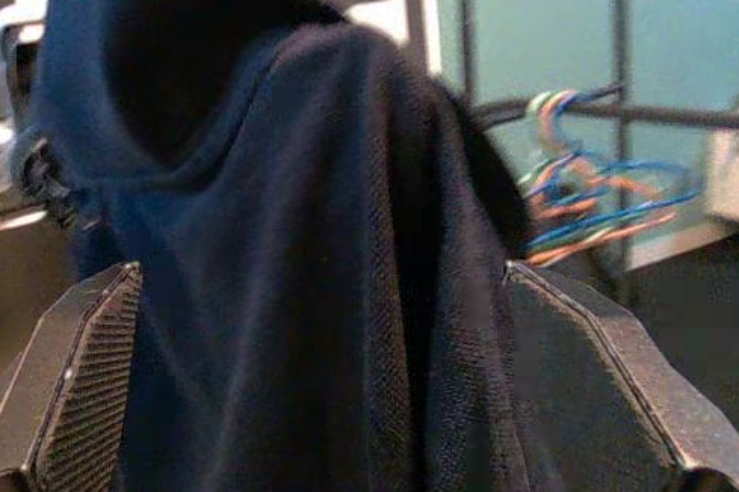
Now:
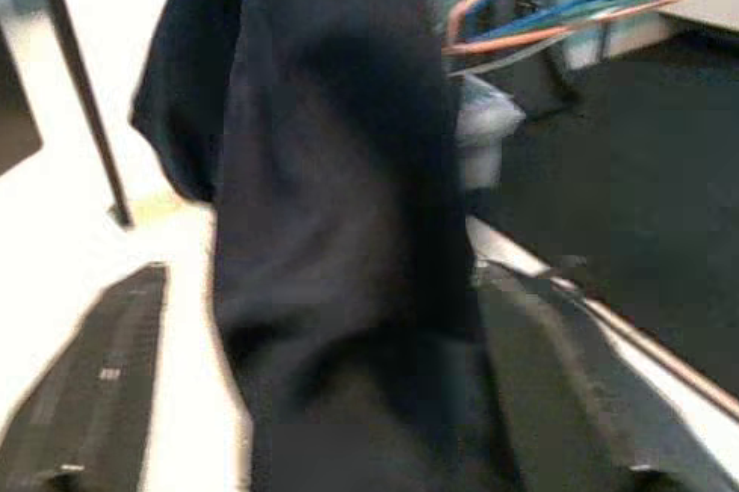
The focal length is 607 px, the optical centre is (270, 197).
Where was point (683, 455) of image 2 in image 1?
on the gripper
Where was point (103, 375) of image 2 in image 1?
on the gripper
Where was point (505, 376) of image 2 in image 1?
on the gripper
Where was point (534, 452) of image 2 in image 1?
on the gripper
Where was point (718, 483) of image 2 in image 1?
on the gripper
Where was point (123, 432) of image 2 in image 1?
on the gripper
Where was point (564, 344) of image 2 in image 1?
on the gripper
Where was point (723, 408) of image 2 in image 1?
out of view
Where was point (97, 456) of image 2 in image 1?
on the gripper
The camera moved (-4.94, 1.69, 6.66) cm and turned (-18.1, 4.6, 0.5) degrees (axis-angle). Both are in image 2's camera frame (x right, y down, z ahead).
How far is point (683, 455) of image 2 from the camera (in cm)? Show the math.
In image 1: it moves with the camera, so can't triangulate
Depth by eye ≈ 6.8 cm
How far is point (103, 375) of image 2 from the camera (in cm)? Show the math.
In image 1: it moves with the camera, so can't triangulate
Depth by eye ≈ 8.1 cm
